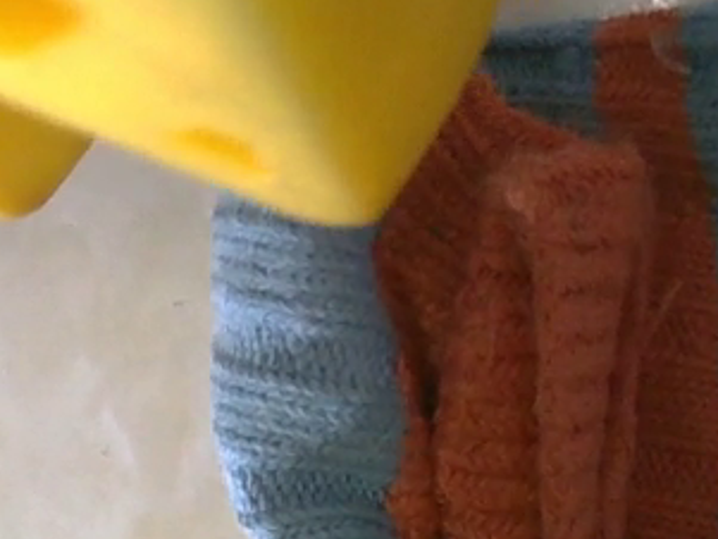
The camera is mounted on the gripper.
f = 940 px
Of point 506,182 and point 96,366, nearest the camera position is point 506,182.
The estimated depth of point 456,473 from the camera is 83 mm.
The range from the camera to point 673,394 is 92 mm.
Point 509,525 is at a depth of 84 mm.
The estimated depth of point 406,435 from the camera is 82 mm.
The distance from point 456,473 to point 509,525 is 7 mm.
